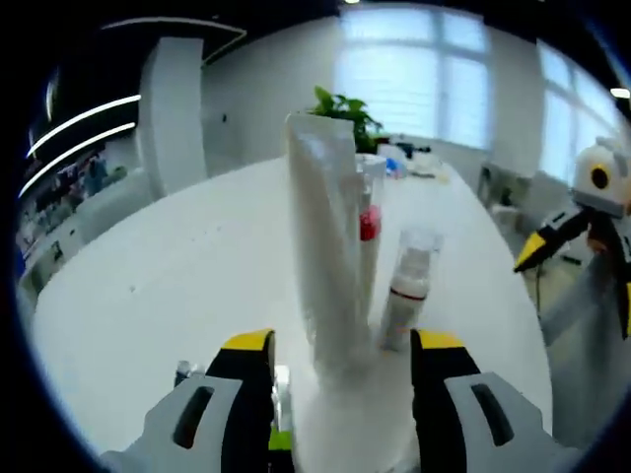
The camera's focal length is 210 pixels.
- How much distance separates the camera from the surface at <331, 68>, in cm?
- ~170 cm
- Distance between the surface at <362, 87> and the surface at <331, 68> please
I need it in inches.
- ~17 in
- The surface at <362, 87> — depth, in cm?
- ~173 cm
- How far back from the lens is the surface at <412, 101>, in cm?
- ~165 cm
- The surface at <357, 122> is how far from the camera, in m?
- ~0.77 m
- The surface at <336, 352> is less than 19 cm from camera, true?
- Yes
